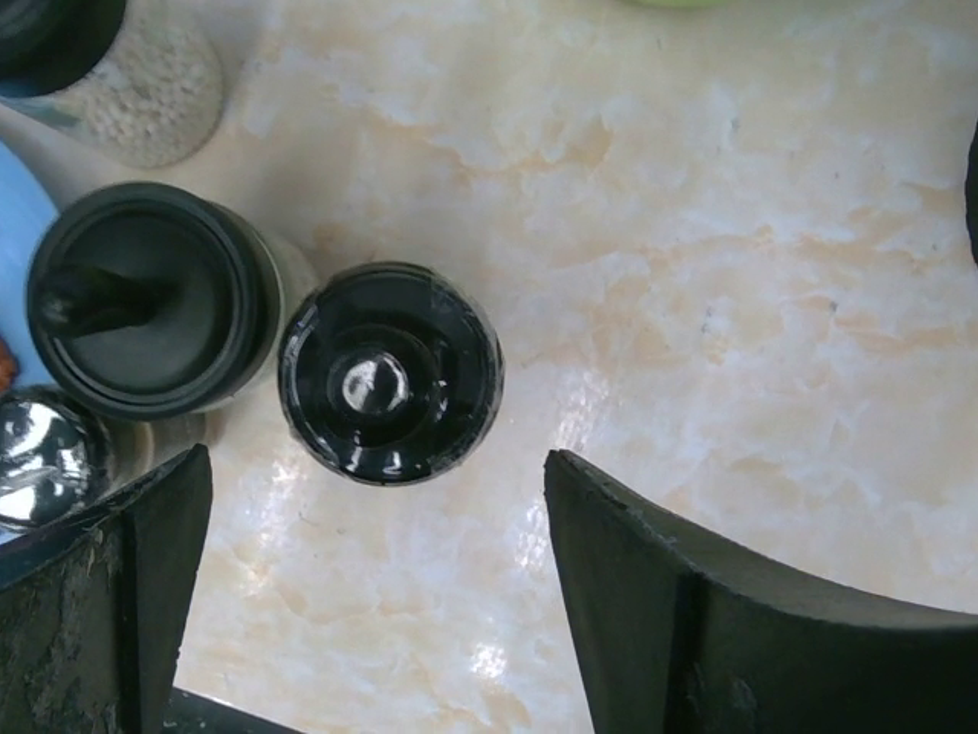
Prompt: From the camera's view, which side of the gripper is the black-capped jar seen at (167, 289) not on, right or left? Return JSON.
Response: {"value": "right"}

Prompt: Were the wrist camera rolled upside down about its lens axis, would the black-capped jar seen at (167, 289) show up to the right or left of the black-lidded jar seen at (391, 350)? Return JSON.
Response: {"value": "right"}

